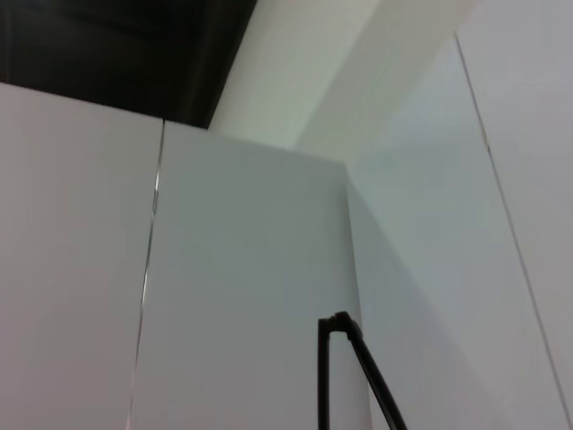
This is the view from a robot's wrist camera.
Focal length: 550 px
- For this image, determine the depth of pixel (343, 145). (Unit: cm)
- approx. 111 cm
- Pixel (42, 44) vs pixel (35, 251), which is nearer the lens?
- pixel (35, 251)
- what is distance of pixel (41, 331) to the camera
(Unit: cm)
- approx. 73 cm
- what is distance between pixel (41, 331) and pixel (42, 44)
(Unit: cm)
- approx. 154 cm
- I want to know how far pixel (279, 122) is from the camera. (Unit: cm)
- approx. 150 cm
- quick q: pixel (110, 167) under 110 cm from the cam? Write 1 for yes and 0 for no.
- 1
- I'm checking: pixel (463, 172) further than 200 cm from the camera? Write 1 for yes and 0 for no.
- 0
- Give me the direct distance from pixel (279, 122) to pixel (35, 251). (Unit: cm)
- approx. 85 cm
